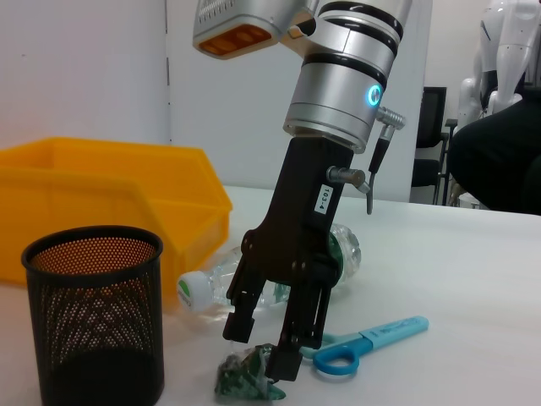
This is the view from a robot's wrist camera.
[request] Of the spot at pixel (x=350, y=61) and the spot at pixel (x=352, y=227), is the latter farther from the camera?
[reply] Yes
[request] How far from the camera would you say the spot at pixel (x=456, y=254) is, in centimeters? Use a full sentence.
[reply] The camera sees the spot at pixel (x=456, y=254) at a depth of 60.0 cm.
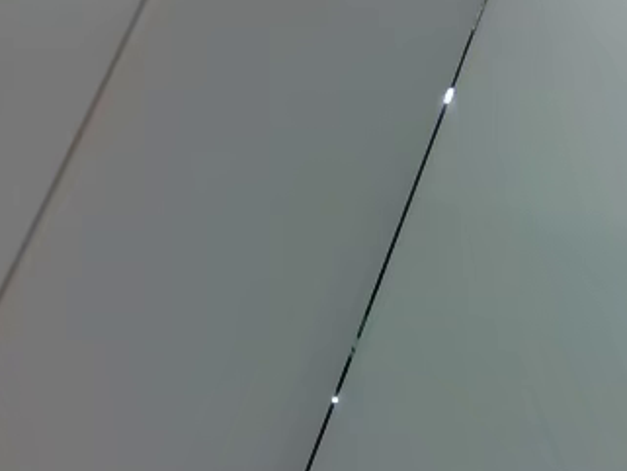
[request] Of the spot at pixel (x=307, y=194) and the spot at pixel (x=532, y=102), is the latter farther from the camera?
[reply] Yes
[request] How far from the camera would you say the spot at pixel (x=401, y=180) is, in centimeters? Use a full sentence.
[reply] The camera sees the spot at pixel (x=401, y=180) at a depth of 97.4 cm.
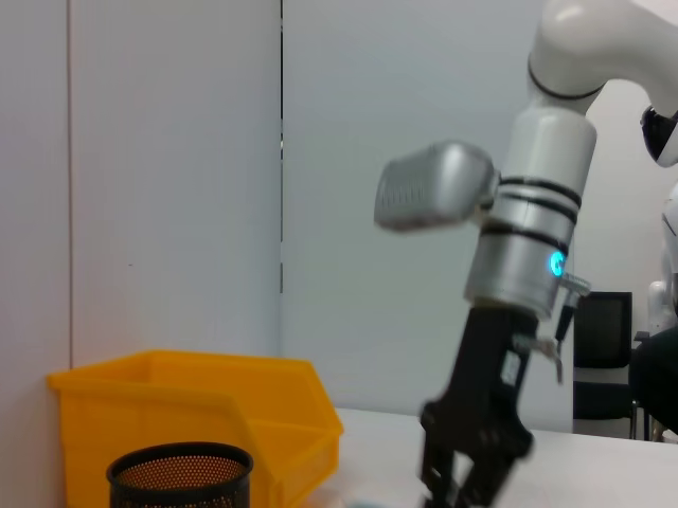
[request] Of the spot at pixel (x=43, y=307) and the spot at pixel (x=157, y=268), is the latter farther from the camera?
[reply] Yes
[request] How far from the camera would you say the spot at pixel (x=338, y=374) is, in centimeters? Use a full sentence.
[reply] The camera sees the spot at pixel (x=338, y=374) at a depth of 91.4 cm.
